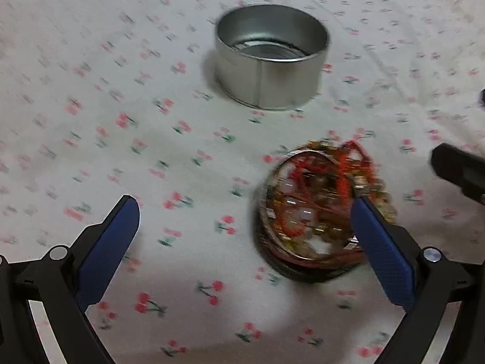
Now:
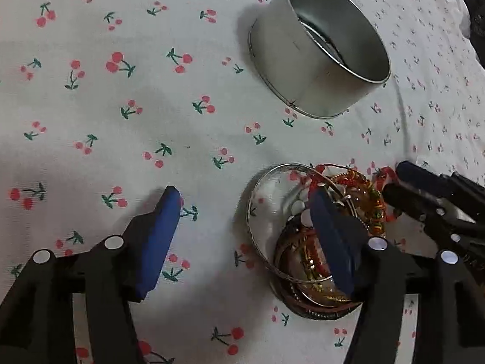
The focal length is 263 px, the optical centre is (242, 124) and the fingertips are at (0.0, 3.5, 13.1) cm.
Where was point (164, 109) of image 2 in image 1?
[160, 140]
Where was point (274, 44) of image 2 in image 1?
[225, 69]
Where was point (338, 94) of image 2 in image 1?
[295, 84]
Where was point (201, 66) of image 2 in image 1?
[180, 104]
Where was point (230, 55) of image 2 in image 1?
[200, 90]
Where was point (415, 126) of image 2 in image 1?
[406, 81]
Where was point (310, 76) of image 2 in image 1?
[255, 81]
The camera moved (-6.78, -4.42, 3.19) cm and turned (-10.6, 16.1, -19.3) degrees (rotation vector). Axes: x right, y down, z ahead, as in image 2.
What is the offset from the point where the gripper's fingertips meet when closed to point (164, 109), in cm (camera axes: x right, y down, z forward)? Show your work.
Match in image 1: (160, 140)
Lens distortion: small
Without the rotation = (160, 140) rotated by (10.6, -16.1, 19.3) degrees = (76, 44)
Shift in x = 76 - 164 = -88 px
Pixels from centre = 76 - 242 = -166 px
Depth = (focal length · move right - pixels from centre · move ahead) / shift = (263 · (-6.78) - (-166) · 3.19) / (-88) = (-1783.14 - (-529.54)) / (-88) = -1253.6 / (-88) = 14.2 cm
Right of the camera = (x - centre x) · depth / focal length = (164 - 242) · 14.2 / 263 = -4.2 cm
Down from the camera = (y - centre y) · depth / focal length = (109 - 124) · 14.2 / 263 = -0.8 cm
Offset = (right, down, depth) - fingertips = (-4.2, -0.8, 14.2) - (0.0, 3.5, 13.1) = (-4.2, -4.3, 1.1) cm
Would closing now pinch that exact spot? no
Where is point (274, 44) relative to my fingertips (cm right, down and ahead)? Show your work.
Match in image 1: (225, 69)
Lens distortion: small
Without the rotation = (225, 69) rotated by (10.6, -16.1, 19.3) degrees = (176, -4)
Shift in x = 176 - 274 = -98 px
Pixels from centre = 176 - 242 = -66 px
Depth = (focal length · move right - pixels from centre · move ahead) / shift = (263 · (-6.78) - (-66) · 3.19) / (-98) = (-1783.14 - (-210.54)) / (-98) = -1572.6 / (-98) = 16.0 cm
Right of the camera ≈ 2.0 cm
Down from the camera ≈ -5.1 cm
Offset = (right, down, depth) - fingertips = (2.0, -5.1, 16.0) - (0.0, 3.5, 13.1) = (2.0, -8.6, 2.9) cm
Would closing now pinch that exact spot? no
